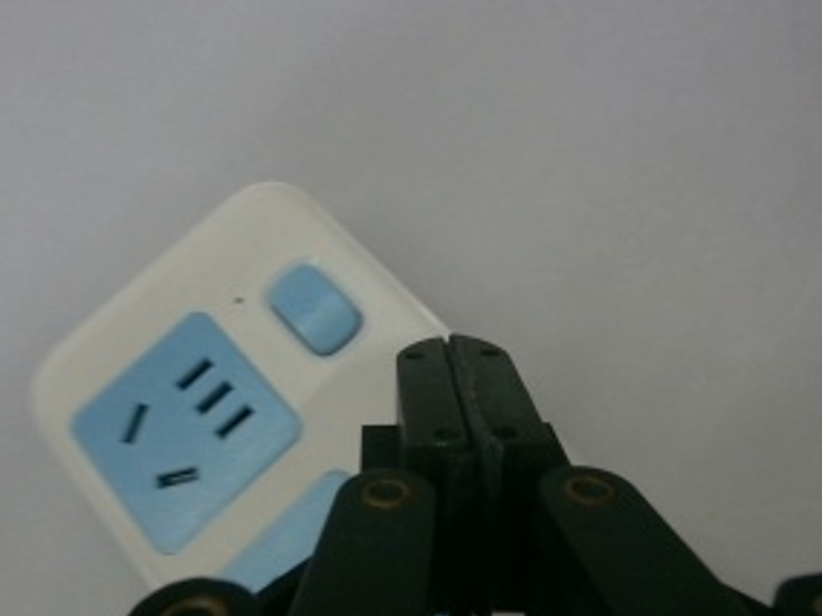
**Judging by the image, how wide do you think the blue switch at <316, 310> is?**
approximately 0.5 inches

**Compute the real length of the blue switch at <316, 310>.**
approximately 0.7 inches

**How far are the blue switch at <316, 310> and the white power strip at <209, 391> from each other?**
approximately 1.0 inches

